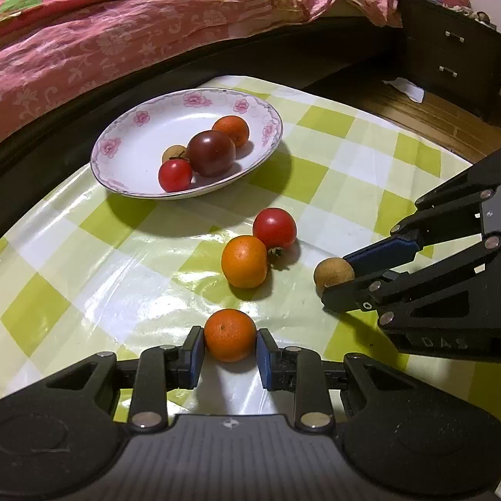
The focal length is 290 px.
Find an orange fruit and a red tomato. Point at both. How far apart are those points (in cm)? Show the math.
Orange fruit: pixel (229, 329), depth ≈ 14.6 cm
Red tomato: pixel (175, 173), depth ≈ 21.1 cm
Difference in the image plane ≈ 11.3 cm
Depth difference = 21.1 - 14.6 = 6.5 cm
Straight-line distance = sqrt(difference in the image plane^2 + depth difference^2) = sqrt(11.3^2 + 6.5^2) = 13.0 cm
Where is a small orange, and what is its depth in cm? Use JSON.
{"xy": [233, 126], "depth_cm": 23.3}
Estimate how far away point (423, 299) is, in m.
0.09
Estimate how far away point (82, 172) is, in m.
0.26
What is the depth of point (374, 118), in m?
0.28
